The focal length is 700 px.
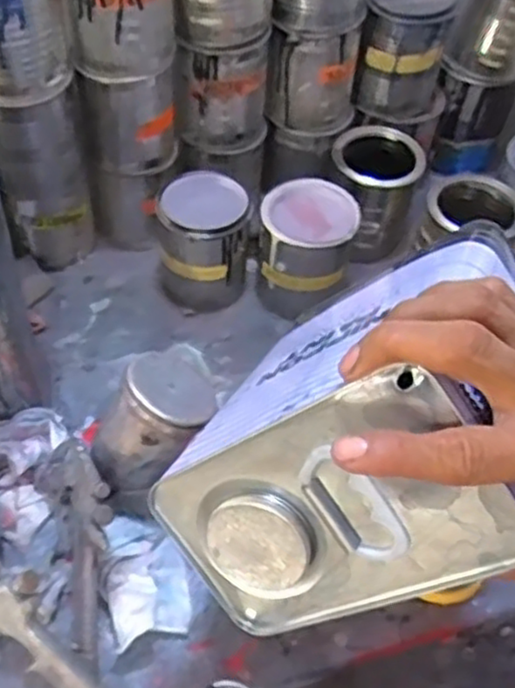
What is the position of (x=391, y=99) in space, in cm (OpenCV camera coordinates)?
(14.9, -27.4, 85.3)

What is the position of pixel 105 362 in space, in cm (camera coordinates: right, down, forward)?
(-16.4, 2.1, 73.7)

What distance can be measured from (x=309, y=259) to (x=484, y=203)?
0.216 metres

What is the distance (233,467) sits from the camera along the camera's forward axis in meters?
0.330

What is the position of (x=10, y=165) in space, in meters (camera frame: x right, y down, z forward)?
(-0.251, -0.177, 0.711)

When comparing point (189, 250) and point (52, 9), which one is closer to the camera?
point (52, 9)

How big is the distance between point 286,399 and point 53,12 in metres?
0.470

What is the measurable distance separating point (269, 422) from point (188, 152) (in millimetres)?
564

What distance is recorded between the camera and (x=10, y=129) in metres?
0.680

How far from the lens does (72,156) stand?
2.391ft

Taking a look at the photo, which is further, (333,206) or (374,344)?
(333,206)

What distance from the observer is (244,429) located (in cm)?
33.2

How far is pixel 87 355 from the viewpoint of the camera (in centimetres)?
74.0

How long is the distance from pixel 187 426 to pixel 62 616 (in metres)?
0.197

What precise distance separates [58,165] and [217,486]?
1.638 feet

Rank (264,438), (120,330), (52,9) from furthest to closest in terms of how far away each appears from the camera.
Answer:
(120,330)
(52,9)
(264,438)

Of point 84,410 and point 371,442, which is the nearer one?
point 371,442

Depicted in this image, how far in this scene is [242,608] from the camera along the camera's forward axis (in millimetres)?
360

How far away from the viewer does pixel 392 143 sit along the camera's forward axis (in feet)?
2.751

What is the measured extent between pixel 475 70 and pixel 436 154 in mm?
126

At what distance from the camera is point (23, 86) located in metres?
0.648

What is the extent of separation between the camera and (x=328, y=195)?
766 millimetres

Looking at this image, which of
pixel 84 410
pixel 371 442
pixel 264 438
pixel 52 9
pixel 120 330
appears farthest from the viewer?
pixel 120 330
